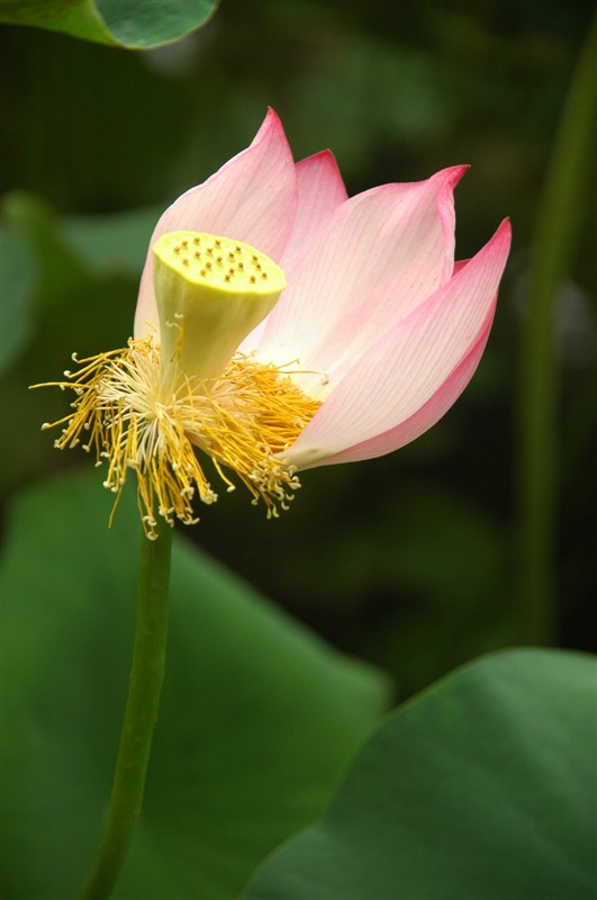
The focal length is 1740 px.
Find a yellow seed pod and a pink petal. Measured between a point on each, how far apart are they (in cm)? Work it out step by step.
Yellow seed pod: pixel (209, 297), depth ≈ 45.1 cm
Pink petal: pixel (410, 369), depth ≈ 46.1 cm
Gap in the image plane ≈ 5.6 cm
Depth gap = 46.1 - 45.1 = 1.0 cm
Straight-line distance = sqrt(gap in the image plane^2 + depth gap^2) = sqrt(5.6^2 + 1.0^2) = 5.7 cm
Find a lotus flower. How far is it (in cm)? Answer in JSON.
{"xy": [300, 343], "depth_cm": 51.3}
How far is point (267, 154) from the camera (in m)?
0.50
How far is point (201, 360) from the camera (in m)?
0.47
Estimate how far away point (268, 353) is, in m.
0.52
